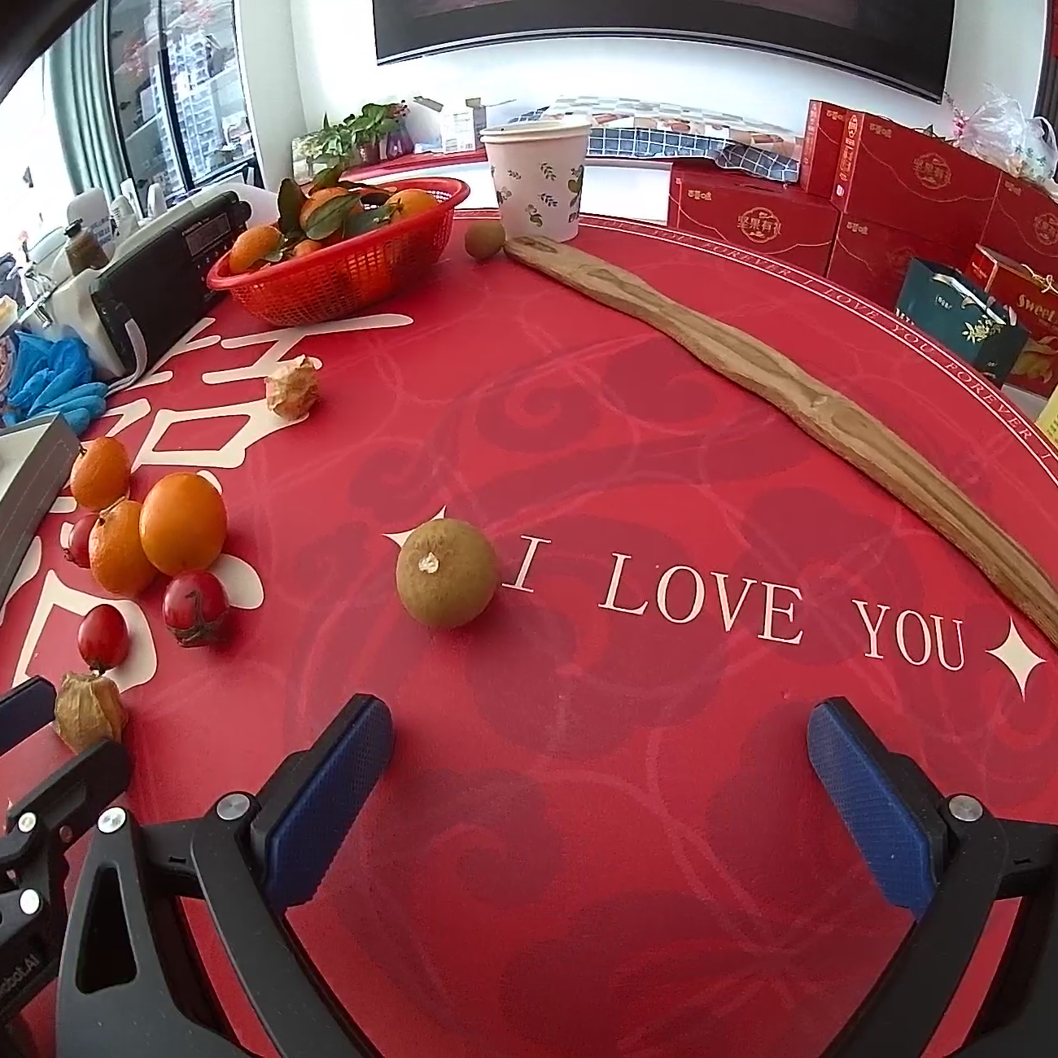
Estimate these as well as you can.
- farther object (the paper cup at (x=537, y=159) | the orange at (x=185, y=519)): paper cup
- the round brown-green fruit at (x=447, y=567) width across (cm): 2.5
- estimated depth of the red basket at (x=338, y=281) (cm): 20.2
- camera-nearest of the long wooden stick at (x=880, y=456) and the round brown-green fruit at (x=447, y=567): round brown-green fruit
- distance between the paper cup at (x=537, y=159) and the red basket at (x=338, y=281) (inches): 5.5
